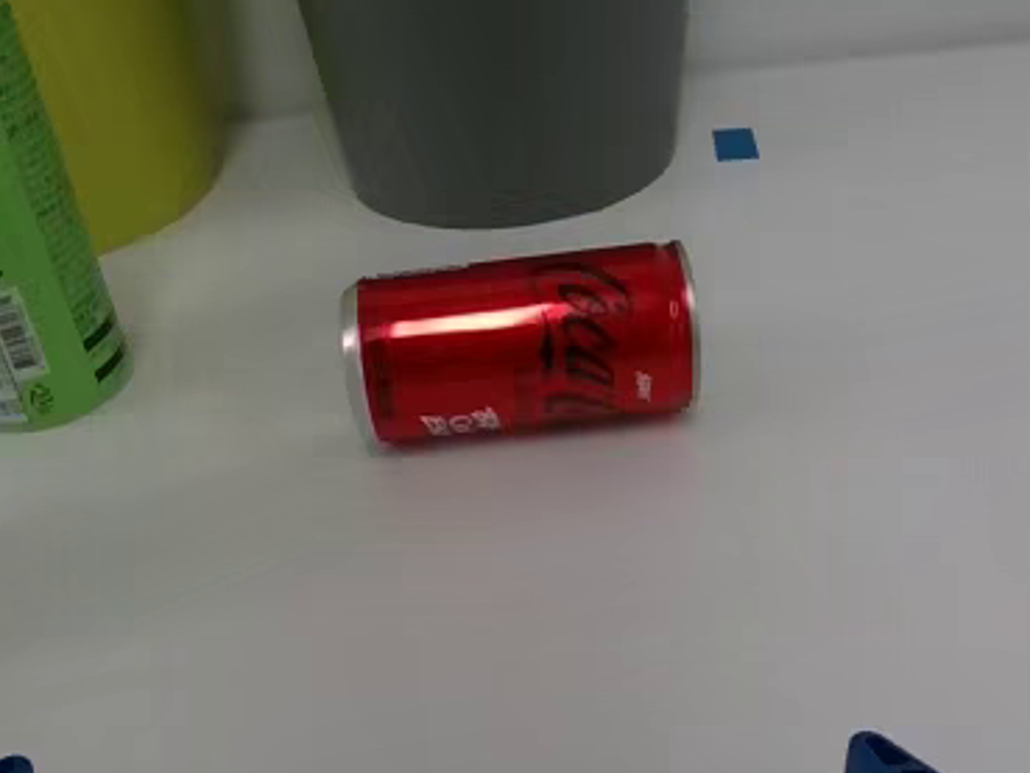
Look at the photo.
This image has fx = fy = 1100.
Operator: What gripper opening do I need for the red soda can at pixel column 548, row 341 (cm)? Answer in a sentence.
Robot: Measured across, the red soda can at pixel column 548, row 341 comes to 5.1 cm.
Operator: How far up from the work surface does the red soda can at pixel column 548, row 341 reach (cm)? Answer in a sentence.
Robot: In this pose, the height of the red soda can at pixel column 548, row 341 is 5.2 cm.
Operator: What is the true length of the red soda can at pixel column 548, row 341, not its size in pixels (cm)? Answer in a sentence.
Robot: Along its longest axis, the red soda can at pixel column 548, row 341 measures 10.3 cm.
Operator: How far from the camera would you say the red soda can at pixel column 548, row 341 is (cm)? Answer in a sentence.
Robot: The red soda can at pixel column 548, row 341 lies at roughly 32.1 cm from the camera.
